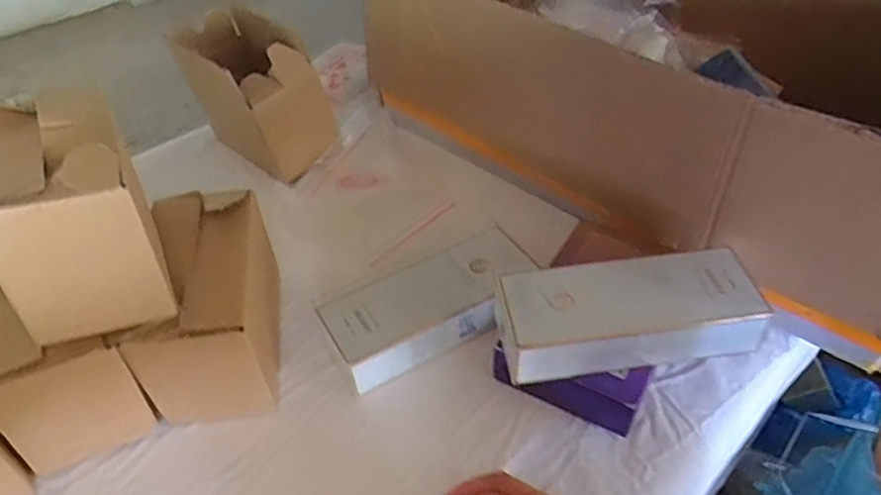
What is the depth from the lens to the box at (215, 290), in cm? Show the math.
Opposite edges: (191, 193), (189, 422)
Real size across the line of sight: about 21.1 cm
Size in pixels = sqrt((191 - 189)^2 + (422 - 193)^2) = 229 px
Focal length: about 640 px
Distance = focal length * real size / size in pixels = 640 * 21.1 / 229 = 59.0 cm
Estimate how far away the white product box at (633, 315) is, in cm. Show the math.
Opposite edges: (499, 332), (762, 294)
Real size across the line of sight: about 21.9 cm
Size in pixels = sqrt((762 - 499)^2 + (332 - 294)^2) = 266 px
Distance = focal length * real size / size in pixels = 640 * 21.9 / 266 = 52.7 cm
